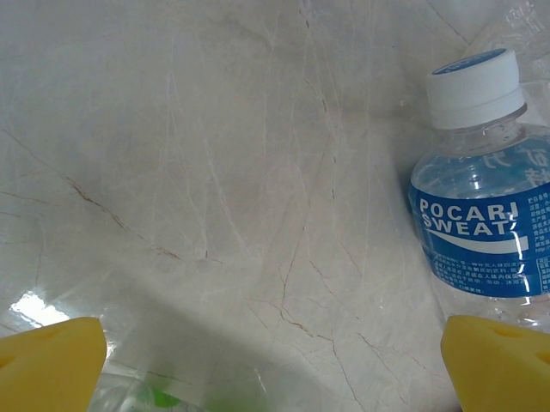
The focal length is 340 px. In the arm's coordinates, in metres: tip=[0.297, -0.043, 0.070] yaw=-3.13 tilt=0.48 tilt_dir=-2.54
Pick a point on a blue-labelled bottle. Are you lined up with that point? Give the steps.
Blue-labelled bottle: pixel (479, 192)
Going straight down, the gripper lands at: (220, 269)
Offset right in the picture ≈ 0.083 m
Offset up in the picture ≈ 0.034 m
Picture right, in the arm's axes = (cos(yaw), sin(yaw)) = (cos(-3.13), sin(-3.13)) = (-1.000, -0.012)
Picture up, in the arm's axes = (-sin(yaw), cos(yaw)) = (0.012, -1.000)
Move = offset right × picture right + offset up × picture up = 0.083 × (-1.000, -0.012) + 0.034 × (0.012, -1.000) = (-0.083, -0.035) m
Goal = tip + move = (0.297, -0.043) + (-0.083, -0.035) = (0.214, -0.078) m
Length of the move = √((-0.083)² + (-0.035)²) = 0.090 m
Lined up (within 0.02 m)? 0.090 ≥ 0.02, so no
